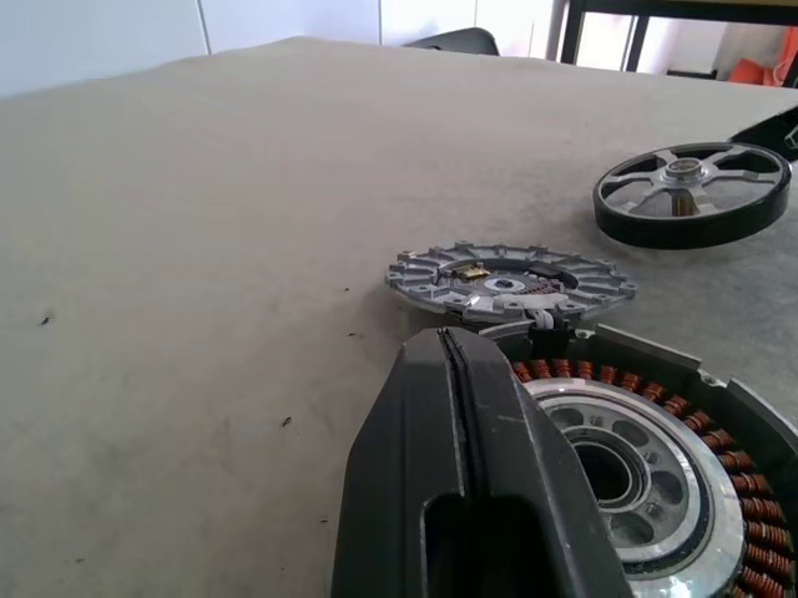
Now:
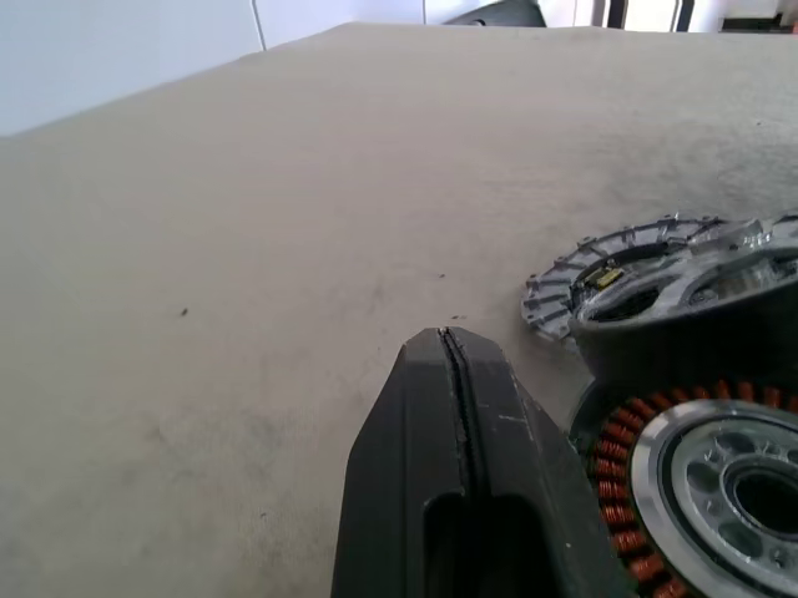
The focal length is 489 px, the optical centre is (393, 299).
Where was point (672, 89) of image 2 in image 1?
[605, 120]
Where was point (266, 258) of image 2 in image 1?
[158, 263]
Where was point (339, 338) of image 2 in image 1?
[218, 353]
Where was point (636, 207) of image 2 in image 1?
[556, 229]
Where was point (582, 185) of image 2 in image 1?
[506, 204]
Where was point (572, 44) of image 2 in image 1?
[517, 72]
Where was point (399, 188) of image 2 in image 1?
[318, 198]
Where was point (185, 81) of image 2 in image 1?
[118, 78]
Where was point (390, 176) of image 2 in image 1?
[311, 185]
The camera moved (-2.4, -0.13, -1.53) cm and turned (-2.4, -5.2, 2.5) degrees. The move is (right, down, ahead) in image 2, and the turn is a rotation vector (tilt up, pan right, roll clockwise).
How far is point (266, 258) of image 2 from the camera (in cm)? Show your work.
Same point in image 1: (158, 263)
Lens distortion: small
With the camera's turn undone = (158, 263) rotated by (2.4, 5.2, -2.5) degrees = (208, 253)
Parallax in x = 208 - 266 = -58 px
Pixels from centre = 208 - 393 = -185 px
Depth = (focal length * move right - pixels from centre * move ahead) / parallax = (489 * (-2.4) - (-185) * (-1.53)) / (-58) = (-1173.6 - 283.05) / (-58) = -1456.65 / (-58) = 25.1 cm
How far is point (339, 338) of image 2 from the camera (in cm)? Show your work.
Same point in image 1: (218, 353)
Lens distortion: small
With the camera's turn undone = (218, 353) rotated by (2.4, 5.2, -2.5) degrees = (269, 338)
Parallax in x = 269 - 339 = -70 px
Pixels from centre = 269 - 393 = -124 px
Depth = (focal length * move right - pixels from centre * move ahead) / parallax = (489 * (-2.4) - (-124) * (-1.53)) / (-70) = (-1173.6 - 189.72) / (-70) = -1363.32 / (-70) = 19.5 cm
